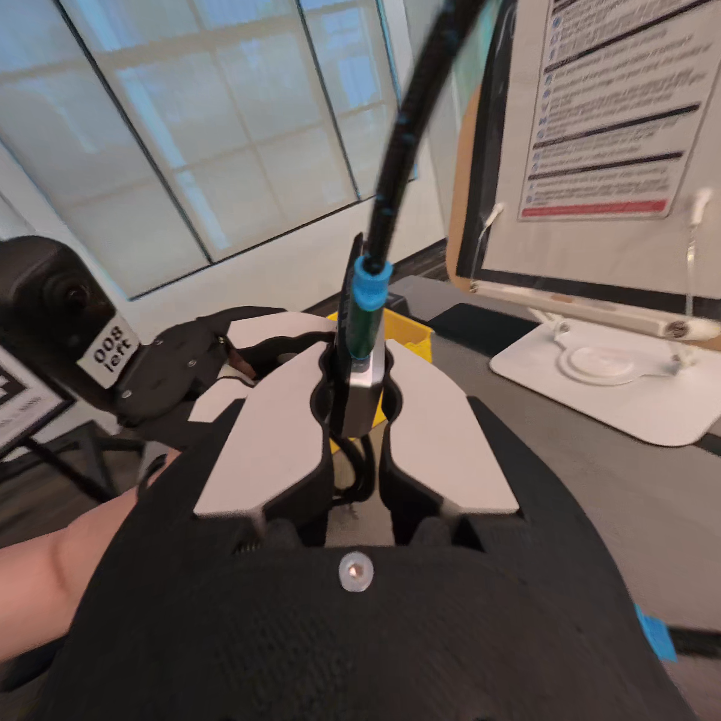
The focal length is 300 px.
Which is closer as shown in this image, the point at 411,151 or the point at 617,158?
the point at 411,151

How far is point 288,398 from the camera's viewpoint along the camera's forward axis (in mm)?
94

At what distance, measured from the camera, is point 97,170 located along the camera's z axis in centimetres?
213.0

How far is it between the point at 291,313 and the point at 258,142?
3.02 meters

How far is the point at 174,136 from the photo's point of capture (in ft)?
7.42

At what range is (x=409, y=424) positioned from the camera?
0.08 m

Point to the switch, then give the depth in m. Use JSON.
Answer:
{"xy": [362, 390], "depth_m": 0.105}

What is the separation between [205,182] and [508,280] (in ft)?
9.38

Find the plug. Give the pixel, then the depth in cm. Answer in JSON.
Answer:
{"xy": [367, 323], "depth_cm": 9.1}

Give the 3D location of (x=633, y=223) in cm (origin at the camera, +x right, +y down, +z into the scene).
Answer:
(21.6, -10.9, 24.0)

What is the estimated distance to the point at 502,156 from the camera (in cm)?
32.5

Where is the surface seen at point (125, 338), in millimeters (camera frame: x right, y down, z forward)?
(-147, -14, 188)

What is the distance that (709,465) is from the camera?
0.865ft

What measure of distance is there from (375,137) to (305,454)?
3.58 m

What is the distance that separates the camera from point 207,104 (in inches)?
90.05

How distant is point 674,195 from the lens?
217 mm

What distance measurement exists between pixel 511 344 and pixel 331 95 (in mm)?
3176

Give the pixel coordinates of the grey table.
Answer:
[588,506]

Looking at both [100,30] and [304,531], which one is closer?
[304,531]

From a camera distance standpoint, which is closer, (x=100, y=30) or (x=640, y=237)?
(x=640, y=237)
